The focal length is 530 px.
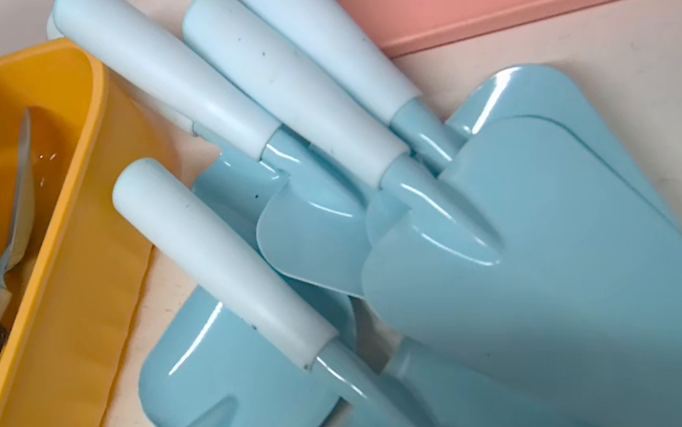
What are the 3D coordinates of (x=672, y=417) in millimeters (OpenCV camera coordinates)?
(74, 45, 147)

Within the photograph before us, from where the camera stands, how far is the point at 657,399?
0.488 feet

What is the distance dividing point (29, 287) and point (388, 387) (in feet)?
0.42

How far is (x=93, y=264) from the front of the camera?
200 millimetres

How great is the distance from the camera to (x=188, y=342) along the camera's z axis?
0.20 metres

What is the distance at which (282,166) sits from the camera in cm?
20.5

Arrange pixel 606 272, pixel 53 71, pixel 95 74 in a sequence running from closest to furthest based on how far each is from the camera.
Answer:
pixel 606 272 < pixel 95 74 < pixel 53 71

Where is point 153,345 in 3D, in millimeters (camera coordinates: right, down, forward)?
(-83, 55, 223)

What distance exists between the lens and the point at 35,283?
173 millimetres

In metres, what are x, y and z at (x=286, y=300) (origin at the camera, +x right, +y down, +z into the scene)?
(-0.019, 0.027, 0.178)

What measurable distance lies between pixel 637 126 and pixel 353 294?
0.311 ft

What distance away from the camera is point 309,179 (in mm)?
204

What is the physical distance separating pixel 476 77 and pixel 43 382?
0.19 m

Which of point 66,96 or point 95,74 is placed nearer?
point 95,74

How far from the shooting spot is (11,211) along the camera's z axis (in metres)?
0.29

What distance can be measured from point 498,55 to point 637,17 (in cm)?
4.0

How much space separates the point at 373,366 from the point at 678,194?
0.314 feet

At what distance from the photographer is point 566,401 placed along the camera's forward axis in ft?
0.52

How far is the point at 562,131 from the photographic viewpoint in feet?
0.58

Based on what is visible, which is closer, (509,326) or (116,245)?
(509,326)

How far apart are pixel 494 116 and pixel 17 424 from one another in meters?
0.19

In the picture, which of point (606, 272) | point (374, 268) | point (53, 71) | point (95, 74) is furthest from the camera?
point (53, 71)

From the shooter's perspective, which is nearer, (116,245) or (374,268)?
(374,268)
